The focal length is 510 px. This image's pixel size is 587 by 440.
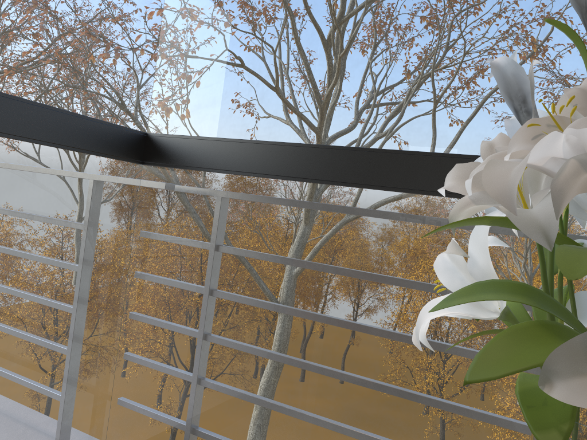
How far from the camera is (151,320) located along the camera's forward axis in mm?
6170

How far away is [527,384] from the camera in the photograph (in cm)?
48

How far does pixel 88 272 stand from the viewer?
20.0 ft

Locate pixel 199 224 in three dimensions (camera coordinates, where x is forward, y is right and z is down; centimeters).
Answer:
(1357, -250, 27)

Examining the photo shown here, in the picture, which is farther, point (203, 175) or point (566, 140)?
point (203, 175)

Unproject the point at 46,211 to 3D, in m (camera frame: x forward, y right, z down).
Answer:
(3.56, -1.73, -0.03)

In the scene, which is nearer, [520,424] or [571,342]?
[571,342]

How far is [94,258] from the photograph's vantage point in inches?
1881

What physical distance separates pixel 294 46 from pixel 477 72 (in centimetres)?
1059

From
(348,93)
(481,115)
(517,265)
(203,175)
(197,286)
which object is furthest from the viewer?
(517,265)

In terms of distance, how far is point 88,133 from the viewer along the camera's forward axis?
130 centimetres

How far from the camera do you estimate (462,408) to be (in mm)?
4608

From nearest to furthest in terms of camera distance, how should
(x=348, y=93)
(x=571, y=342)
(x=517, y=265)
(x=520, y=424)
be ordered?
(x=571, y=342) → (x=348, y=93) → (x=520, y=424) → (x=517, y=265)

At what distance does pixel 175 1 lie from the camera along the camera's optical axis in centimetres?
411

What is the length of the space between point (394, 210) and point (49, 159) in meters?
2.40

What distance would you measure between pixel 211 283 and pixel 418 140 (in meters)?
3.58

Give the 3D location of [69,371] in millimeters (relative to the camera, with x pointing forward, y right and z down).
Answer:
(5665, -2501, 1746)

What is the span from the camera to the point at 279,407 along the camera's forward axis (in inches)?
210

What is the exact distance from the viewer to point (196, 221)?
1364 cm

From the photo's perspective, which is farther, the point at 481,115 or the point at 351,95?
the point at 351,95

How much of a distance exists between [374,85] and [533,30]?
12.9 m

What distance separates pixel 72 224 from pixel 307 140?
1020cm

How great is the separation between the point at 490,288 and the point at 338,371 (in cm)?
471
